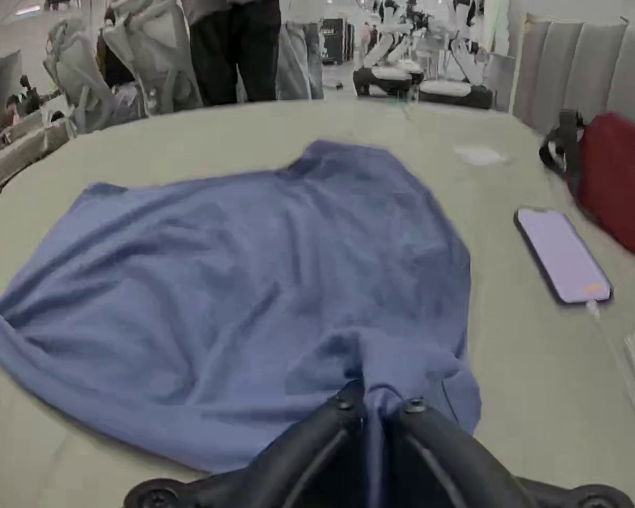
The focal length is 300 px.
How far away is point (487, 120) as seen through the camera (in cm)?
70.9

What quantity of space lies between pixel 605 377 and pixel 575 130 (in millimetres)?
387

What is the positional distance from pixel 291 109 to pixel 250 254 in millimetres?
701

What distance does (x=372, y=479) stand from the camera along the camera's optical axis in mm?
76

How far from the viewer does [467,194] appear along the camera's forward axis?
0.386 meters

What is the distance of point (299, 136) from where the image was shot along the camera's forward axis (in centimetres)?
62.4

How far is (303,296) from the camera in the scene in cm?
24.3

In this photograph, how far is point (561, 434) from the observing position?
134mm

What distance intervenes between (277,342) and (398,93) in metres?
3.680

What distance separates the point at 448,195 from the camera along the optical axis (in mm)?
387

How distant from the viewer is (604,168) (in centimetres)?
28.5

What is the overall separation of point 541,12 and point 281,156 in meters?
2.978

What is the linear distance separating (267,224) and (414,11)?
2.840m

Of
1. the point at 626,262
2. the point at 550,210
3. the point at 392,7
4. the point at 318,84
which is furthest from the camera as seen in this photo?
the point at 392,7

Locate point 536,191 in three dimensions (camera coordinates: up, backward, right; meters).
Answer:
(0.103, -0.381, 0.342)

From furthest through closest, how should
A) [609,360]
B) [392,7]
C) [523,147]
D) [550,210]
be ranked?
1. [392,7]
2. [523,147]
3. [550,210]
4. [609,360]

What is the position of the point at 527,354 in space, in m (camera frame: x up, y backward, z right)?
(-0.084, -0.192, 0.165)

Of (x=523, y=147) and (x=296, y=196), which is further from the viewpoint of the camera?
(x=523, y=147)

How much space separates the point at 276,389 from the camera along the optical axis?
0.180 m

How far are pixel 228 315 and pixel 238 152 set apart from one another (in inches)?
16.73

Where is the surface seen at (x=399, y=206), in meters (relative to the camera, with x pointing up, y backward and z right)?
(0.057, -0.345, 0.096)

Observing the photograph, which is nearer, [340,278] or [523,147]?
[340,278]
